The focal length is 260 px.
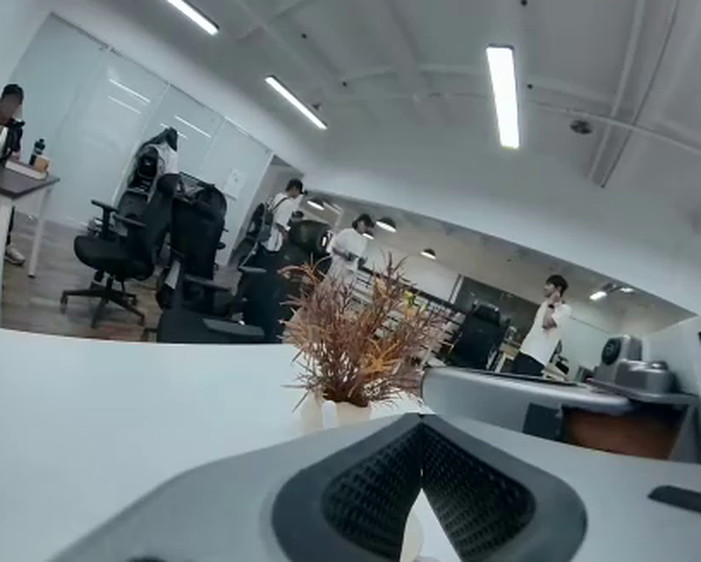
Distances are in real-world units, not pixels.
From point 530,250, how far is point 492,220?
2.261ft

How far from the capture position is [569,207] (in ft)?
8.648

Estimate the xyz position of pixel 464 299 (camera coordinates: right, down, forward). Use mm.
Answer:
(2139, 359, 4554)

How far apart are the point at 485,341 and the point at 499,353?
0.872 ft

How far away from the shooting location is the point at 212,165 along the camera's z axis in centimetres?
412.3

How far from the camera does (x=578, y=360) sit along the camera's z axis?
3.978 m

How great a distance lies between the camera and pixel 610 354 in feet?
0.349

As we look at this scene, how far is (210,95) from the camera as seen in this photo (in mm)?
3590

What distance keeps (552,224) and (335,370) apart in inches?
147.49

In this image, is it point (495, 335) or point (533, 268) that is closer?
point (495, 335)

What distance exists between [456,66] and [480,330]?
133.11 inches

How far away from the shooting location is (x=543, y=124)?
2390mm

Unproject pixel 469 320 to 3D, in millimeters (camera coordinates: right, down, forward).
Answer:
(1486, 505, 2997)

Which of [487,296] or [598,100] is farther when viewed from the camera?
[487,296]

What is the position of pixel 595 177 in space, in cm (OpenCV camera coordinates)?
(320.4, -148.1, 237.9)

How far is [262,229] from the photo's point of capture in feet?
10.133

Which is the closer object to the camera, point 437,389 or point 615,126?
point 437,389

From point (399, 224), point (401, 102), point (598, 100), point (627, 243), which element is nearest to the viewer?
point (598, 100)

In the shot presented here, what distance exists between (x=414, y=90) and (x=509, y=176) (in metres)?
1.893

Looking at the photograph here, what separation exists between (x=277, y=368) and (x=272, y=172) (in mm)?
5598

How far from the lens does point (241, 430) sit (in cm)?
35.6

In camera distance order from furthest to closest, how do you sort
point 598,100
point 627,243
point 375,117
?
point 375,117 > point 627,243 > point 598,100

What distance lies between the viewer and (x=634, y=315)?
10.857 ft
